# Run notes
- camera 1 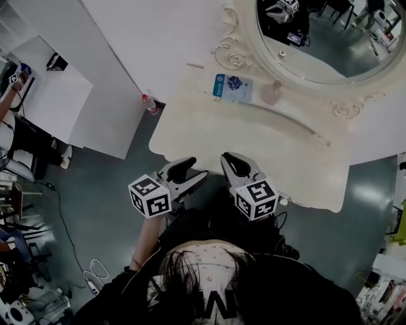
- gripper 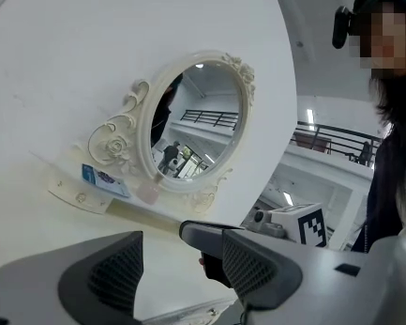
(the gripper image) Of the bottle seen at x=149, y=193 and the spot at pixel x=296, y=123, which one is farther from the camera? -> spot at pixel x=296, y=123
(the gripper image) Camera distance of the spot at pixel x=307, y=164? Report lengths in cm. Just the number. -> 265.0
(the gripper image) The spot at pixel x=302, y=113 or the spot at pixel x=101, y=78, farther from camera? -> spot at pixel x=302, y=113
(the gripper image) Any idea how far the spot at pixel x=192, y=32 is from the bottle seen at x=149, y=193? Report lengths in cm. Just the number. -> 62.7
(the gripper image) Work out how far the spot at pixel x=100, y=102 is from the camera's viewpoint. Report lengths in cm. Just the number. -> 34.5
